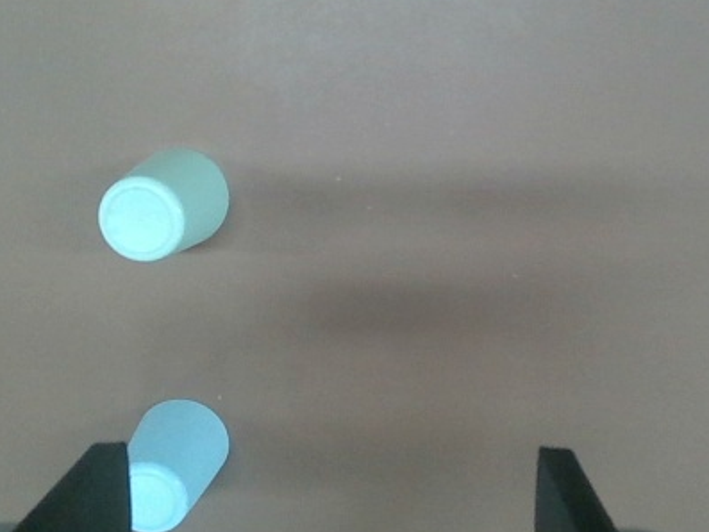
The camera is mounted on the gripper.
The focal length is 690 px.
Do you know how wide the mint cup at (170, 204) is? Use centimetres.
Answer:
6.5
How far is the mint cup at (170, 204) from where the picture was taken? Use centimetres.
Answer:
43.9
